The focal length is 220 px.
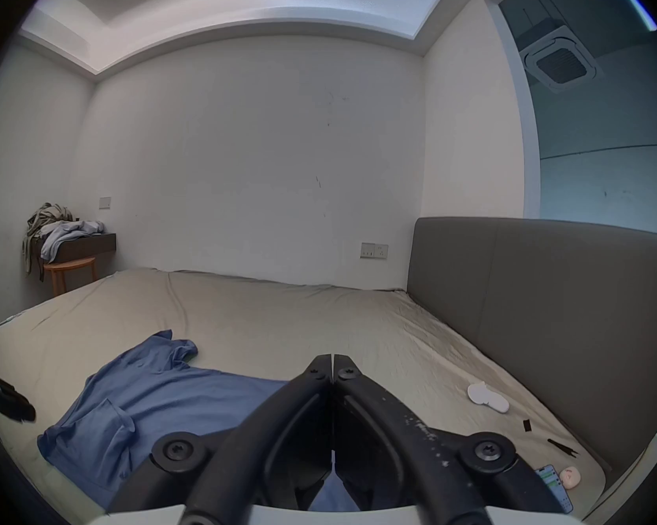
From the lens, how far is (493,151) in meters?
0.682

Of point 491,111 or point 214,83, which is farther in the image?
point 214,83

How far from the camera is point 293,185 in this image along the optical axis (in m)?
1.299

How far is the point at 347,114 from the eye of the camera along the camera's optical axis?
4.041 feet

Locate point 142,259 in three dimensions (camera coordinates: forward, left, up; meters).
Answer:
(1.303, 1.399, 0.019)

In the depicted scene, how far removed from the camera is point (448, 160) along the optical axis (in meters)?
1.035

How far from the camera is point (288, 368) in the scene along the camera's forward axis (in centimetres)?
58.0

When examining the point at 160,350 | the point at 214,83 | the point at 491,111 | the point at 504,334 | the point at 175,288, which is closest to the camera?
the point at 160,350

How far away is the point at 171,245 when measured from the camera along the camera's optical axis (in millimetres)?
1308

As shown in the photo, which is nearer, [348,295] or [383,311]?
[383,311]

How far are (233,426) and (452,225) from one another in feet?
3.498

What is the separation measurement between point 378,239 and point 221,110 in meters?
1.382

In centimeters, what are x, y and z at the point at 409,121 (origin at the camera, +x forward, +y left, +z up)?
(125.6, -54.6, 95.9)

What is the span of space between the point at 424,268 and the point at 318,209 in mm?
715

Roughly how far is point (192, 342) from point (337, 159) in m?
1.223

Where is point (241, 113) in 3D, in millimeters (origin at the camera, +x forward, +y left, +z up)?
(1185, 580, 973)

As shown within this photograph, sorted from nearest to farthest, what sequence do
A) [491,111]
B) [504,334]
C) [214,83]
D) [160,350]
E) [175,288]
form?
[160,350], [504,334], [491,111], [175,288], [214,83]

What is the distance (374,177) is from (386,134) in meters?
0.314

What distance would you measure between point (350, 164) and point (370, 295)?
2.663 ft

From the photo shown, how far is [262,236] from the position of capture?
1343mm

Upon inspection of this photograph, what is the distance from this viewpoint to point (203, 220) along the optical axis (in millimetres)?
1296

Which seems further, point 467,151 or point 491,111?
point 467,151

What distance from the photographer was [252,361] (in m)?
0.589
